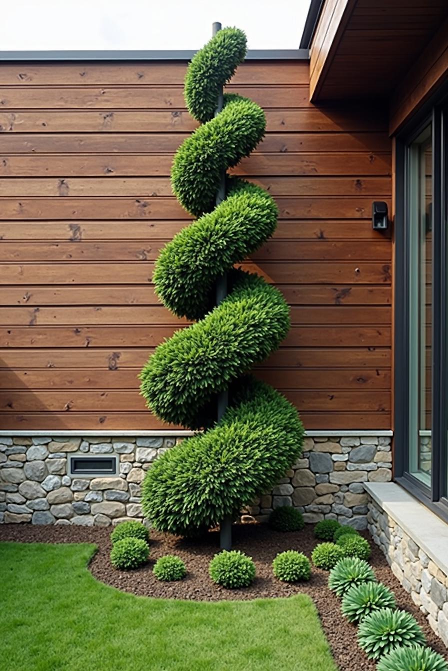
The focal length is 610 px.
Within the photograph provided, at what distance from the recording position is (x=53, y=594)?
3326mm

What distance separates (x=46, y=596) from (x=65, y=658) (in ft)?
2.24

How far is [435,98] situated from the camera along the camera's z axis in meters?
3.54

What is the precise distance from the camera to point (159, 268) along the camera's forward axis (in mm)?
4035

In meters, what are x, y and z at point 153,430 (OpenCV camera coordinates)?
(-0.52, 0.70, 4.49)

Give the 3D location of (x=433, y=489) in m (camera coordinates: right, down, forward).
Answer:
(1.21, 0.89, 3.55)

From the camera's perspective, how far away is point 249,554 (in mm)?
3871

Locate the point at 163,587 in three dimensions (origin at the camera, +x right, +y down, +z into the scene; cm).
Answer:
(-34, 141, 343)

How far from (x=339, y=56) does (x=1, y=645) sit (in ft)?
12.4

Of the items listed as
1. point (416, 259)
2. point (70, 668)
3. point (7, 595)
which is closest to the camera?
point (70, 668)

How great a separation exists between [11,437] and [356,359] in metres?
2.61

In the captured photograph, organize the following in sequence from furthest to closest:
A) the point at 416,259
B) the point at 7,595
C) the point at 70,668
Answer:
the point at 416,259, the point at 7,595, the point at 70,668

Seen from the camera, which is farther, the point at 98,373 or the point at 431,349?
the point at 98,373

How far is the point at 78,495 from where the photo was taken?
4.49m

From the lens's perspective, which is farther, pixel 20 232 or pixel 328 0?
pixel 20 232

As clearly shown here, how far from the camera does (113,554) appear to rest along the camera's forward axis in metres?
3.71

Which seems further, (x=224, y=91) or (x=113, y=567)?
(x=224, y=91)

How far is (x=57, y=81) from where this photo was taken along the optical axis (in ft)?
15.0

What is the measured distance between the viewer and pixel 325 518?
14.6ft

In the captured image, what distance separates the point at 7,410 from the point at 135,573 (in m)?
1.67

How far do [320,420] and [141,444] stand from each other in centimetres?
132

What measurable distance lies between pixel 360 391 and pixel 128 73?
2931 millimetres

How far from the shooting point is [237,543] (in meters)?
4.06
